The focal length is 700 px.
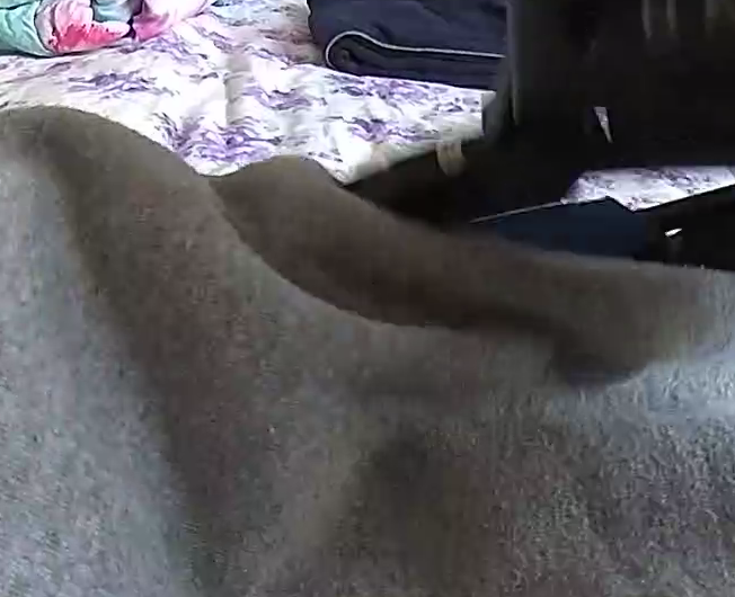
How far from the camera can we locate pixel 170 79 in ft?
1.28

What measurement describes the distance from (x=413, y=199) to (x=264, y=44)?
444mm

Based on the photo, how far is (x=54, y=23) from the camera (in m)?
0.43

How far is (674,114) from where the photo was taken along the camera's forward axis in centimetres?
9.4

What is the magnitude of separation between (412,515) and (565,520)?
0.03 meters

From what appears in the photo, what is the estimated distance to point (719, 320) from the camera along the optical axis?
0.453ft

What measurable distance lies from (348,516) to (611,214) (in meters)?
0.09

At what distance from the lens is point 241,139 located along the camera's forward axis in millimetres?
337

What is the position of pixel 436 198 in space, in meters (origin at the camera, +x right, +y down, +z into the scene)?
(0.013, -0.020, 0.138)

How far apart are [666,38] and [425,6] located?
0.57 m

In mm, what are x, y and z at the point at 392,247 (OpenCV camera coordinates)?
(5, -10, 136)

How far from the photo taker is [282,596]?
113 millimetres

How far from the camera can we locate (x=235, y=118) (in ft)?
1.19

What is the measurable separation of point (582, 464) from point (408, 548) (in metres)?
0.04

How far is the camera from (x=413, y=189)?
0.455 feet

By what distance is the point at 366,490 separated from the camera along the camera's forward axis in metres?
0.13

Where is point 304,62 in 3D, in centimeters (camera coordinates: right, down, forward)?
(-5.2, -17.5, 49.5)

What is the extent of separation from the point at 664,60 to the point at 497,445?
0.08 meters
